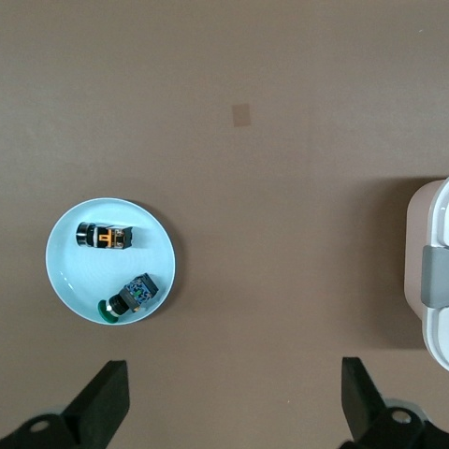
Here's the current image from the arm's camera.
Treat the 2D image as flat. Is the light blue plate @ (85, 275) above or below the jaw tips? Above
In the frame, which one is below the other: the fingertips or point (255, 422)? Point (255, 422)
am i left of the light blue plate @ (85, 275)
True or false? False
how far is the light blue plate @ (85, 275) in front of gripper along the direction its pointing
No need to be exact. Approx. 37 cm
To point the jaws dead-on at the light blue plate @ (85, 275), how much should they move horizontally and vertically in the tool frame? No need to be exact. Left 25 cm, down 4 cm
